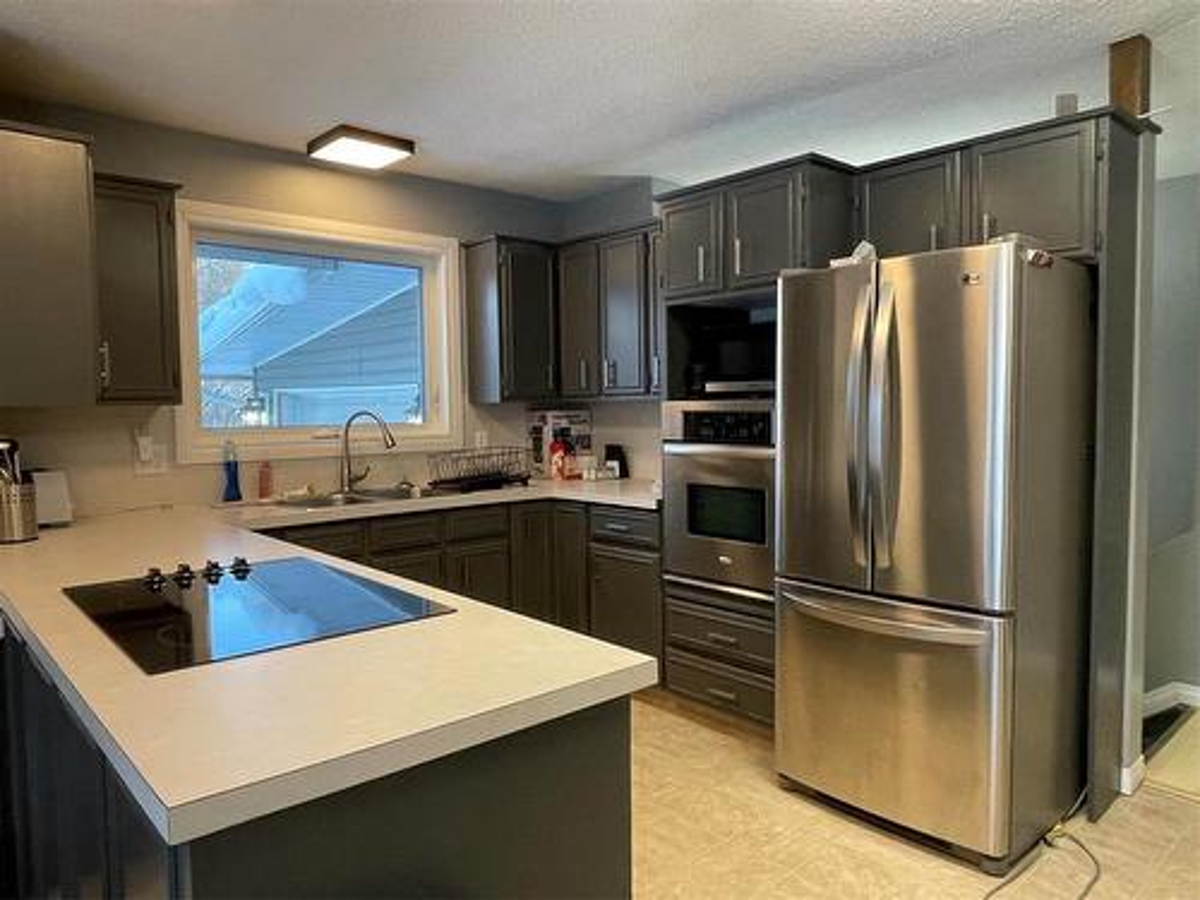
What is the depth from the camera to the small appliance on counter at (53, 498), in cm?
283.2
